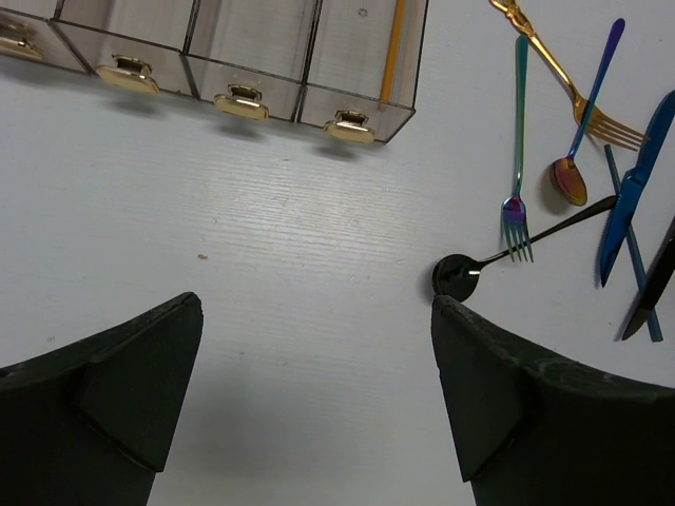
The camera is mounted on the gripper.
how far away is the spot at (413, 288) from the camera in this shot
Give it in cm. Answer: Roughly 34.3 cm.
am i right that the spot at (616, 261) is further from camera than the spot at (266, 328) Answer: yes
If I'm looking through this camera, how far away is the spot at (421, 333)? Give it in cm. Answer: Depth: 34.1 cm.
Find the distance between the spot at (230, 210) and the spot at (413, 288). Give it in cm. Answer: My estimate is 16.1 cm.
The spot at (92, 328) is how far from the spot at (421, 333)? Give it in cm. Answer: It comes to 25.3 cm.
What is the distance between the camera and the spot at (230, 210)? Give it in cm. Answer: Around 32.4 cm.
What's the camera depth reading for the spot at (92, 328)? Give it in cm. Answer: About 30.2 cm.
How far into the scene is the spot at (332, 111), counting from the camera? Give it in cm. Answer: It's 30.5 cm away.
